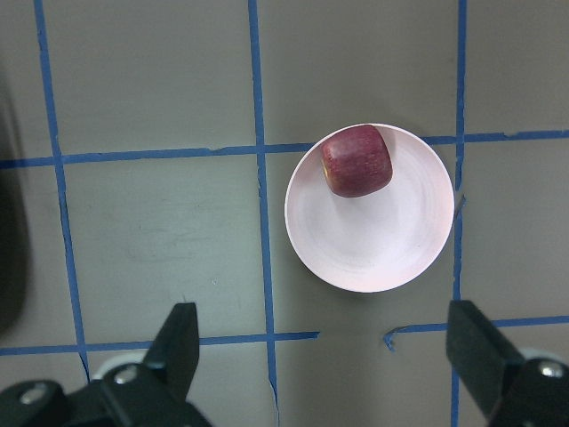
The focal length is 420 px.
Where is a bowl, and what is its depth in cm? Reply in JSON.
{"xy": [366, 244], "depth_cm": 50.8}
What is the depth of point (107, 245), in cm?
50.5
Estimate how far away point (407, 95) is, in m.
0.489
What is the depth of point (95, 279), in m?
0.511
